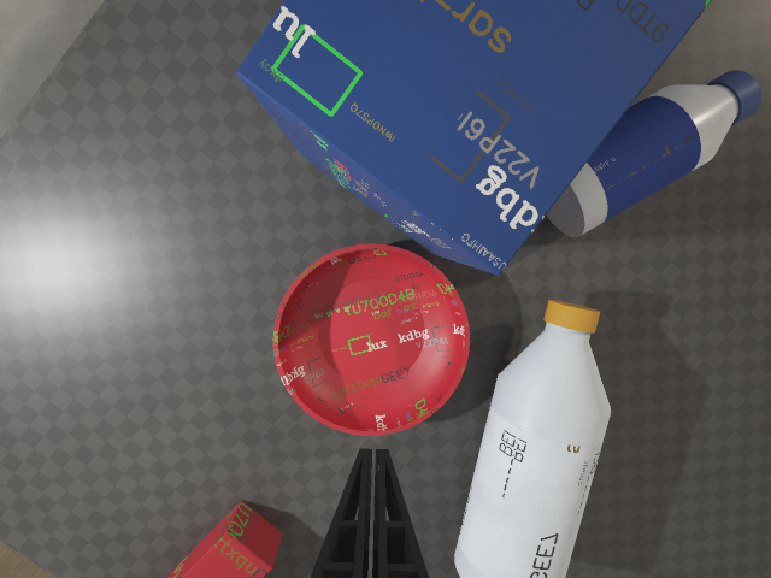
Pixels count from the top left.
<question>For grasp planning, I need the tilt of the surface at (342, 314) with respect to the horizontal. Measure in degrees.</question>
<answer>0 deg</answer>
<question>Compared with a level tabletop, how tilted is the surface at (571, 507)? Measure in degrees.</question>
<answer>22 deg</answer>
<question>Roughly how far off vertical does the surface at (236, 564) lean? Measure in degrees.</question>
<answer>90 deg</answer>
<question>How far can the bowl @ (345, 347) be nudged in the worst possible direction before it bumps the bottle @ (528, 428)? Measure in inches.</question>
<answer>0.9 in</answer>
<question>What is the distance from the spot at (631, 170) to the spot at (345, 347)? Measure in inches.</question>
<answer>8.0 in</answer>
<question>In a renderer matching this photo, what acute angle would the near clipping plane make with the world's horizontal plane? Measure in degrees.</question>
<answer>8 deg</answer>
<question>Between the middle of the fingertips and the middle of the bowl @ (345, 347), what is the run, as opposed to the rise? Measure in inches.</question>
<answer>0.2 in</answer>
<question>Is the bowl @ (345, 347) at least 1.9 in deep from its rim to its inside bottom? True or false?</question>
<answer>false</answer>
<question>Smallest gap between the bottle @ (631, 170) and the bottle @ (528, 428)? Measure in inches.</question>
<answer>1.6 in</answer>
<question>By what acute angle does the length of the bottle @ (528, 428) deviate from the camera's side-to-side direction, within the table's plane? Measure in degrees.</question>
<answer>79 deg</answer>
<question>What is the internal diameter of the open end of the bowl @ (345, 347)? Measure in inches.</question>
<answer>4.6 in</answer>
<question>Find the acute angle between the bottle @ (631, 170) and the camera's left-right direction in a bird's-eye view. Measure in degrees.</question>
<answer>30 deg</answer>
